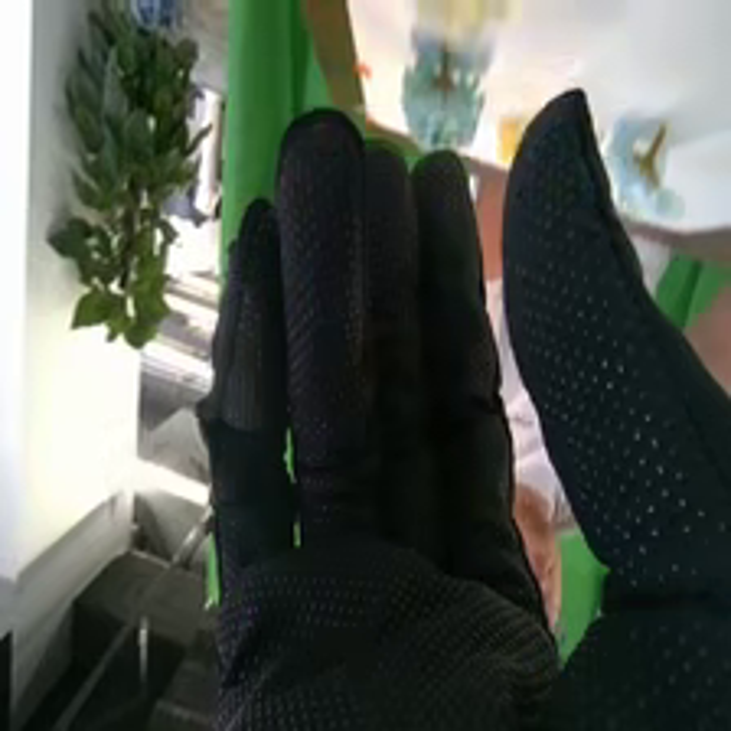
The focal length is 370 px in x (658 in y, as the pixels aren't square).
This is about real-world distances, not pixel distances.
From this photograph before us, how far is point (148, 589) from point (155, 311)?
110.7cm

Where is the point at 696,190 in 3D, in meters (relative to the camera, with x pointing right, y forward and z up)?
(0.214, 0.239, 0.064)

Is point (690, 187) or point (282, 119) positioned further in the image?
point (282, 119)

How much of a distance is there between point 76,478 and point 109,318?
2.242 feet

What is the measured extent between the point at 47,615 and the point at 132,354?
109.3 centimetres

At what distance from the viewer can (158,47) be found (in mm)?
2113

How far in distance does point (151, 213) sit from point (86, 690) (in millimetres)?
1600

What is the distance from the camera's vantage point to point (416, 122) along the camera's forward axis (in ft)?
0.66

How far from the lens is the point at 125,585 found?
8.334ft

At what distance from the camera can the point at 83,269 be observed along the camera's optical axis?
2178 millimetres

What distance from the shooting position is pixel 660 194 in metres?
0.20

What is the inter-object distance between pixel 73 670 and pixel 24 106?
193.7 centimetres

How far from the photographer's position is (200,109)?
2.60 m

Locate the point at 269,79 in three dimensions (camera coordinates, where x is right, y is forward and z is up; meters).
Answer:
(-0.352, 1.295, 0.562)

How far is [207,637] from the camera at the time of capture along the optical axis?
2416 mm

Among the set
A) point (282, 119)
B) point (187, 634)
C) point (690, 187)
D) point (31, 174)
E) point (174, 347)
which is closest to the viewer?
point (690, 187)

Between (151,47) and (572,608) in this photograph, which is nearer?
(572,608)

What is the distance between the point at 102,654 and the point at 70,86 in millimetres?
1969

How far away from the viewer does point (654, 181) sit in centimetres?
19.9

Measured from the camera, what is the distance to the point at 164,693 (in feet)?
6.94

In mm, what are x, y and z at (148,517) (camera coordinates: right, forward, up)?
(-1766, 2932, -694)

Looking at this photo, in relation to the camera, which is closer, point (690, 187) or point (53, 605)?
point (690, 187)

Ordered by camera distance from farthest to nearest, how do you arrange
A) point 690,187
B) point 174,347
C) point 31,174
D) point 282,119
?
point 174,347 > point 31,174 > point 282,119 > point 690,187
